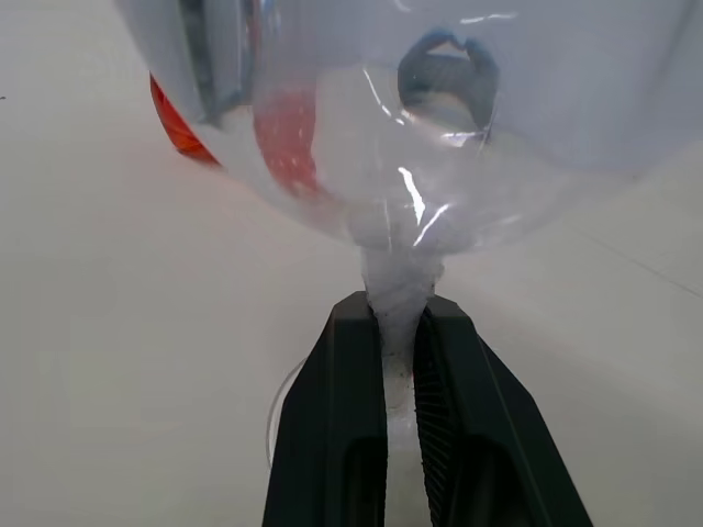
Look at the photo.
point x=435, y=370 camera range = 7 cm
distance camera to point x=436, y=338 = 7 cm
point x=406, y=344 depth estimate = 8 cm
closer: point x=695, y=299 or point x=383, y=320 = point x=383, y=320
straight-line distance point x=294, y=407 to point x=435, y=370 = 2 cm
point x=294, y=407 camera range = 6 cm
